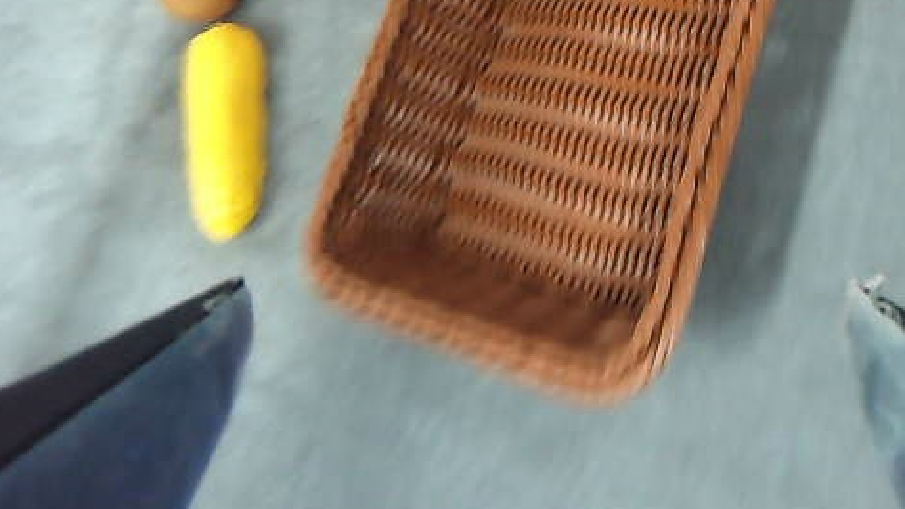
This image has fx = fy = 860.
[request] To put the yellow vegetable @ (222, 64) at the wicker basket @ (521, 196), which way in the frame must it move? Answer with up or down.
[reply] down
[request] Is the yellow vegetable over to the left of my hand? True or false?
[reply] True.
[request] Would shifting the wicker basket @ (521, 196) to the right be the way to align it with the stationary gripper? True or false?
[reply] True.
